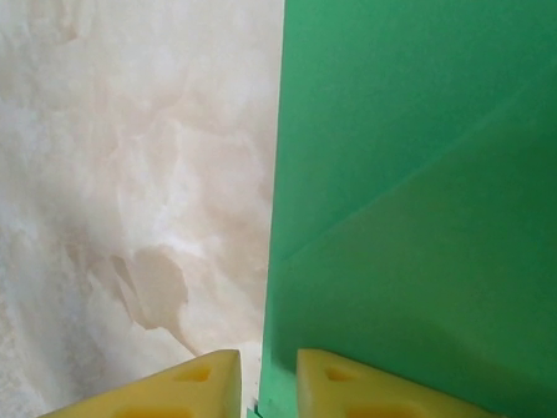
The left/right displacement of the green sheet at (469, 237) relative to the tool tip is 2.5 centimetres to the right.
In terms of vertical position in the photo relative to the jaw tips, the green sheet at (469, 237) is further up.
